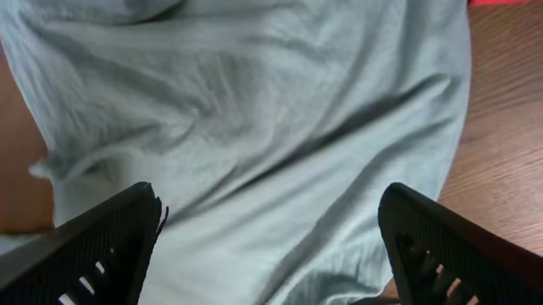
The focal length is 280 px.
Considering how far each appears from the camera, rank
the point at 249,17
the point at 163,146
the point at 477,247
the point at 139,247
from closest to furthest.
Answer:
the point at 477,247, the point at 139,247, the point at 249,17, the point at 163,146

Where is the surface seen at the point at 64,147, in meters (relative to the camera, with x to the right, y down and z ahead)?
(-0.263, -0.005, 0.351)

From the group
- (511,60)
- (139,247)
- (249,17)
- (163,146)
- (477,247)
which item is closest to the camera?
(477,247)

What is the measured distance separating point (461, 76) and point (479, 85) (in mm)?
12

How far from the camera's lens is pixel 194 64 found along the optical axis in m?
0.254

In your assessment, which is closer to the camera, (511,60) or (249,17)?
(511,60)

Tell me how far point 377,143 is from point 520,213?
10.4cm

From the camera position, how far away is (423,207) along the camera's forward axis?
0.080m

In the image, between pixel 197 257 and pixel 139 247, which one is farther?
pixel 197 257

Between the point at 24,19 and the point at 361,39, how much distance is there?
391 mm

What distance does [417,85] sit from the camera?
0.190 m

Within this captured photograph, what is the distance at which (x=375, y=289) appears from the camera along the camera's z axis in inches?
9.27

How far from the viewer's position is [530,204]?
18.2cm

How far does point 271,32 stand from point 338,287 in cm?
22.9

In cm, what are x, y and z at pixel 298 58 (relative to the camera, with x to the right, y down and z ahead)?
(2.3, -7.4, 21.8)

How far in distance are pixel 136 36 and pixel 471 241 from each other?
306 mm

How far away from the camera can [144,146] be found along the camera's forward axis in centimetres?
29.8

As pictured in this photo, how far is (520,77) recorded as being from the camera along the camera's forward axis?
0.170m

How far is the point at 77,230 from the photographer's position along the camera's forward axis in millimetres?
68

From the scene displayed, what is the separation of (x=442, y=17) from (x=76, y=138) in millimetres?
392

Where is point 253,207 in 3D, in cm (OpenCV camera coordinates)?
(-1.5, 5.3, 26.3)

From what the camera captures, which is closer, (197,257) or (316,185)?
(316,185)

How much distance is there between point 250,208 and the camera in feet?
0.868
